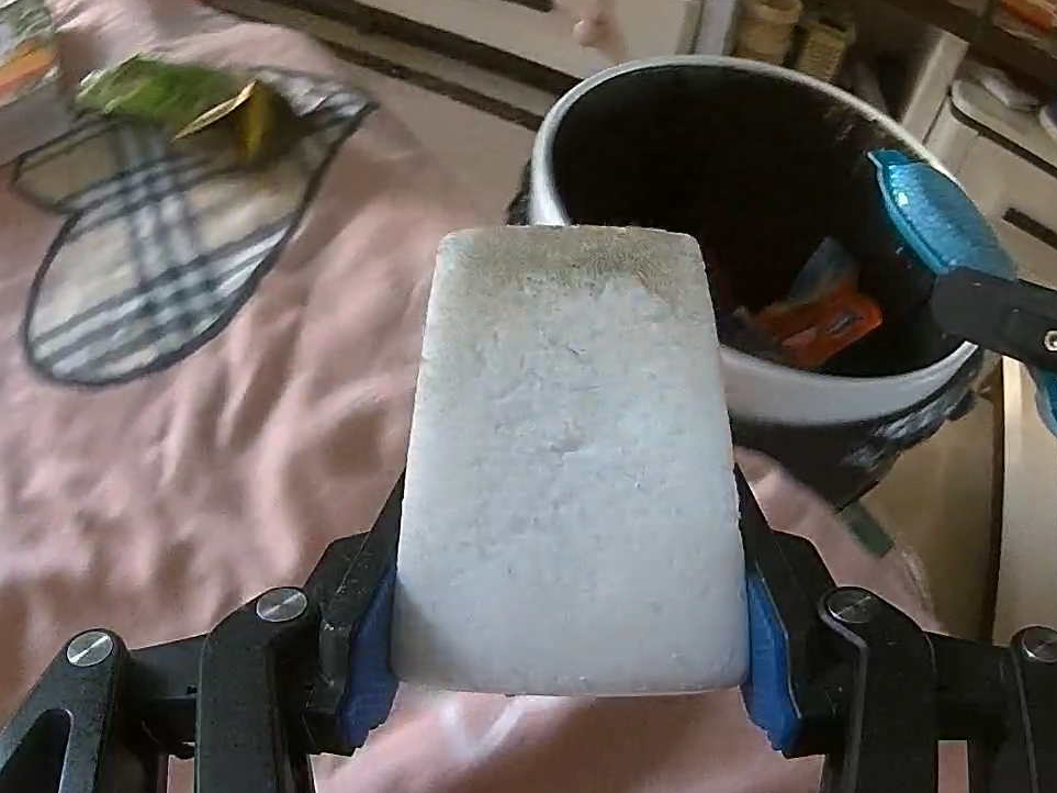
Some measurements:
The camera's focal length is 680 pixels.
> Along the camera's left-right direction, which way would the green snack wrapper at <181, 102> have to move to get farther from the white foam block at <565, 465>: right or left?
left
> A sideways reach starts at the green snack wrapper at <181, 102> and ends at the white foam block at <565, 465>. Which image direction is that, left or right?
right
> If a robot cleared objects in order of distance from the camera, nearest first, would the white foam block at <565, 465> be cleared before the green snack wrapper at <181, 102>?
yes
